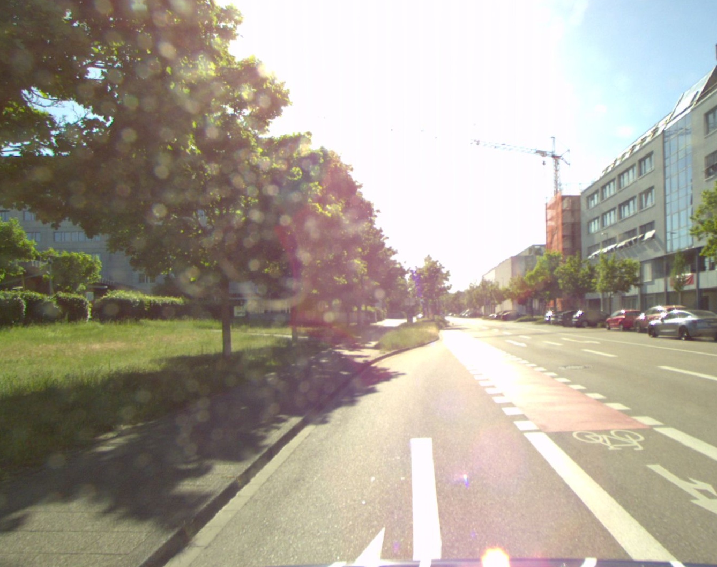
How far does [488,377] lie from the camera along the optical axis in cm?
1156

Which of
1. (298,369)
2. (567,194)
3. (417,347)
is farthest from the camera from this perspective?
(567,194)

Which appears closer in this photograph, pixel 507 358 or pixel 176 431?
pixel 176 431

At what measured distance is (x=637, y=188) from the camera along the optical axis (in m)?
49.5

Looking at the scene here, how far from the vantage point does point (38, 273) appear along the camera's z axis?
38.7 meters

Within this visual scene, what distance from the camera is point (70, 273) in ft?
118

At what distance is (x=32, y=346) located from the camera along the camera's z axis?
2063 cm

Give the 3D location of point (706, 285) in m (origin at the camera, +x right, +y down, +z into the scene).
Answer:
(28.94, 0.11, 36.86)

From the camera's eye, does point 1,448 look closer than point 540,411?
Yes

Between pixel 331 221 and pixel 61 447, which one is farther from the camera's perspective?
pixel 331 221

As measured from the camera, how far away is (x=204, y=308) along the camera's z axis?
1949 inches

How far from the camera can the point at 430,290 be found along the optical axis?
173 feet

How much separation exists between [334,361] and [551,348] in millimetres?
9137

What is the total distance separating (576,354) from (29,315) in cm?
2818

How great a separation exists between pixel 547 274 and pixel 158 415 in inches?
2062

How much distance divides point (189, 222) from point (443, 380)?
349 inches

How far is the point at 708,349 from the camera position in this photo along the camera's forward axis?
52.2 ft

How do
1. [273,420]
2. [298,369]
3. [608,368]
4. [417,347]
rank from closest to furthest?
[273,420] → [608,368] → [298,369] → [417,347]

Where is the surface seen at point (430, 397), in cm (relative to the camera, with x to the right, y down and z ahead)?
(150, 229, 958)

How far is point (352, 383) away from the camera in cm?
1192

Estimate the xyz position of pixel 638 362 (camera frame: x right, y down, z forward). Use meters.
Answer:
(8.13, 2.27, 12.97)

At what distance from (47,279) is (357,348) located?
26072 millimetres

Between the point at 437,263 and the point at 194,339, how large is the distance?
103 ft
